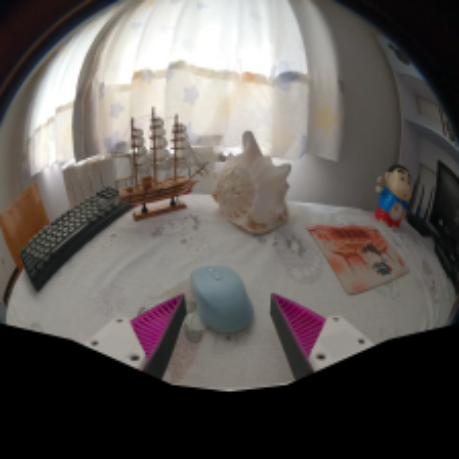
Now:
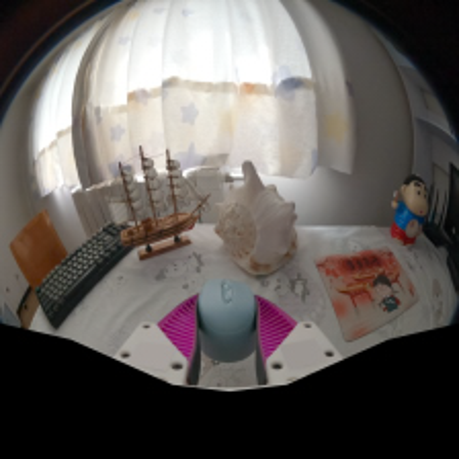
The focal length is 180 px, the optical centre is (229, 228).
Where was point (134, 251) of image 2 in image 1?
[129, 212]
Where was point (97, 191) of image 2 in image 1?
[89, 166]
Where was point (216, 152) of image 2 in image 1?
[211, 133]
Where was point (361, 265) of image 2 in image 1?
[350, 235]
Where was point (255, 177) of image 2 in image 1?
[254, 145]
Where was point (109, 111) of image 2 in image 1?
[112, 89]
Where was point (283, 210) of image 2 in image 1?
[280, 171]
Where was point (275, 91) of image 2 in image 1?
[273, 81]
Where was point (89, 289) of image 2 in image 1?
[78, 248]
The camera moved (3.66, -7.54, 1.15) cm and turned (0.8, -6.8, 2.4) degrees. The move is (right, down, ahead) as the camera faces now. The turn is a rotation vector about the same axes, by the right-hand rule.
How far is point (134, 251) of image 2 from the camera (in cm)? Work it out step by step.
Same point in image 1: (129, 212)
Lens distortion: too large to triangulate
Depth by eye ≈ 39.3 cm
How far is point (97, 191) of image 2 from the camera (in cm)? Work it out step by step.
Same point in image 1: (89, 166)
Lens distortion: too large to triangulate
Depth by eye ≈ 62.5 cm
